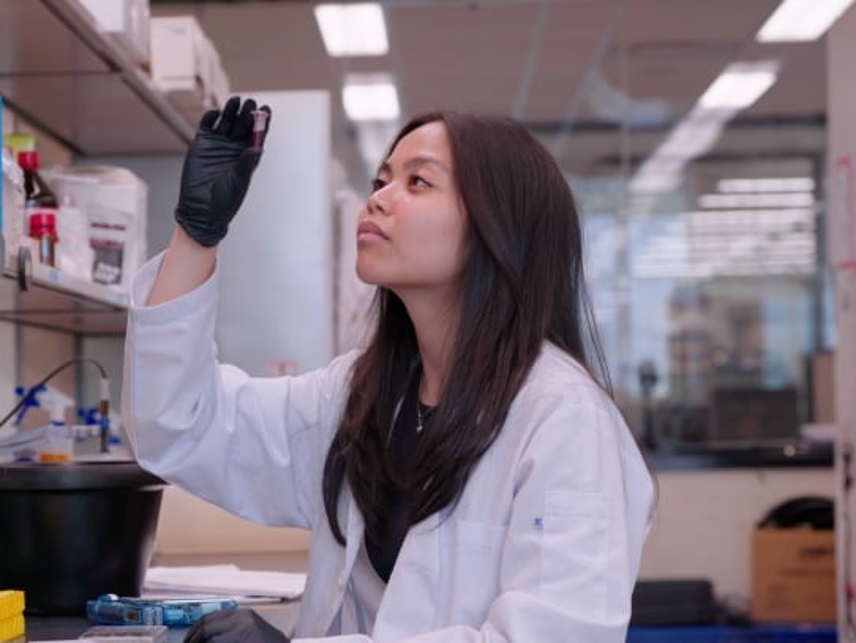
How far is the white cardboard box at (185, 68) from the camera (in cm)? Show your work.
Edge pixels: (157, 16), (206, 110)
Actual span: about 24.0 cm
Span in the image = sqrt((206 - 157)^2 + (110 - 16)^2) = 106 px
Focal length: about 1400 px
Distance = focal length * actual span / span in the image = 1400 * 24.0 / 106 = 317.0 cm
